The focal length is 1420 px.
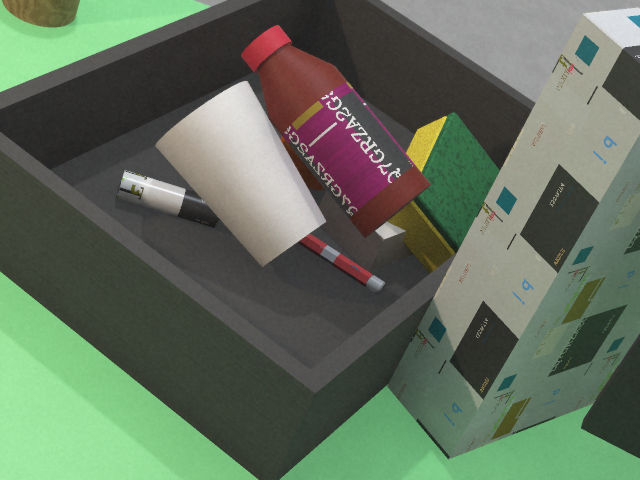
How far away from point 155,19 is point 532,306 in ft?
1.48

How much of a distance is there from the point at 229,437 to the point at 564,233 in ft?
0.68

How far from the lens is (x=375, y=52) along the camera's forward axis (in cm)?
106.3

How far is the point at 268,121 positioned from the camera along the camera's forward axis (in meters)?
0.87

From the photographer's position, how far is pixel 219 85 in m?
1.02

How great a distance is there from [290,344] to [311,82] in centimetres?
15.7

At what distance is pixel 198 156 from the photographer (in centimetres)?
84.8

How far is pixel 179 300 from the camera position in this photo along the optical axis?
74.1 centimetres

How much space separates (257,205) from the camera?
84.9 cm

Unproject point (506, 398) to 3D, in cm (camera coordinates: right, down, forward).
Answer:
(10.6, 9.0, 80.8)

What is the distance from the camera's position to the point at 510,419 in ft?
2.74

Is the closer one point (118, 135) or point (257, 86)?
point (118, 135)

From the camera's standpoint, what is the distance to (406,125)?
107.2cm

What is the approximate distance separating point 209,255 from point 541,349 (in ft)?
0.72

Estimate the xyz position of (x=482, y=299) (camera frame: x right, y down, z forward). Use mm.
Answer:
(89, 32, 776)

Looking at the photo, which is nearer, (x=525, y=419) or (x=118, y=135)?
(x=525, y=419)

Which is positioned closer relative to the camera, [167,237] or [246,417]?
[246,417]

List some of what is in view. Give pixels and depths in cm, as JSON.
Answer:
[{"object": "battery", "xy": [165, 198], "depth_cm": 88.7}, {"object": "sponge", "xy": [448, 192], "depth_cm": 92.7}]
